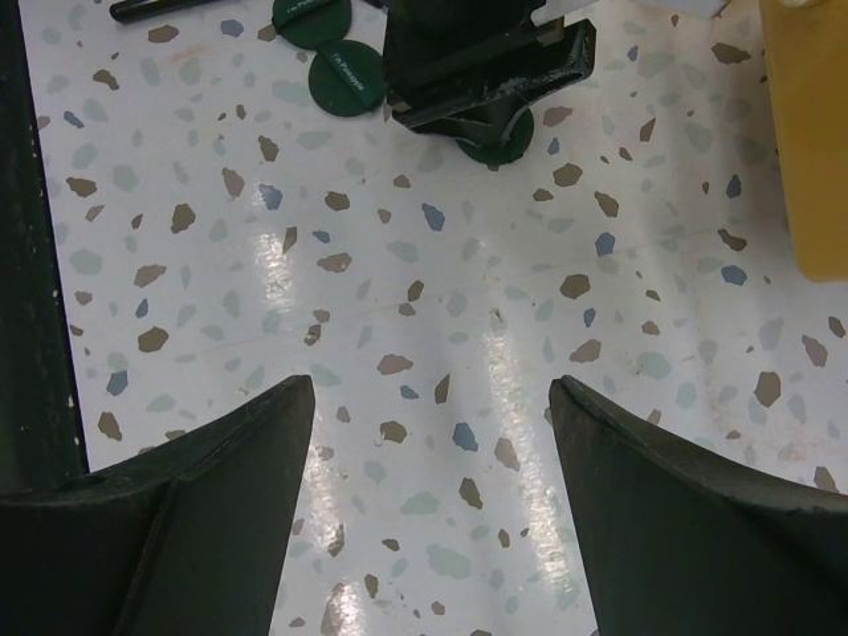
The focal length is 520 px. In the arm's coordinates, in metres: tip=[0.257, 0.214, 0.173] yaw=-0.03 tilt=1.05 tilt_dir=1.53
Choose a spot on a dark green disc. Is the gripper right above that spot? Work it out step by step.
Dark green disc: at (308, 23)
Going straight down, the gripper lands at: (430, 402)
Error right in the image ≈ -0.079 m
Error up in the image ≈ 0.244 m
Image right, in the arm's axes = (cos(yaw), sin(yaw)) = (cos(-0.03), sin(-0.03)) = (1.000, -0.030)
Image up, in the arm's axes = (-sin(yaw), cos(yaw)) = (0.030, 1.000)
Move = error right × image right + error up × image up = -0.079 × (1.000, -0.030) + 0.244 × (0.030, 1.000) = (-0.072, 0.246) m
New position = tip + move = (0.257, 0.214) + (-0.072, 0.246) = (0.185, 0.460) m
Length of the move = √((-0.072)² + 0.246²) = 0.256 m
Lined up (within 0.02 m)? 0.256 ≥ 0.02, so no
